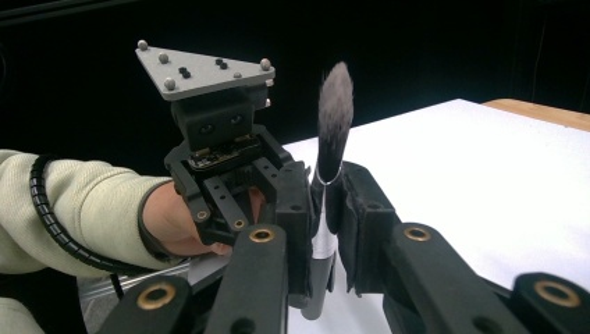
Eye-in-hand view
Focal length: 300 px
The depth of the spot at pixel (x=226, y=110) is 0.187 meters.
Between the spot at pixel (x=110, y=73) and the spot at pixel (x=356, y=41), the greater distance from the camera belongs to the spot at pixel (x=356, y=41).
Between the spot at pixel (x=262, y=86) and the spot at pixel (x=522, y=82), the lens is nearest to the spot at pixel (x=262, y=86).
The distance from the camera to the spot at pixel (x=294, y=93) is 0.873 meters.
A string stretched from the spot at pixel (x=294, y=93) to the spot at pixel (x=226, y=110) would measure 0.709 meters.
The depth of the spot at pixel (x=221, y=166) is 0.196 meters.
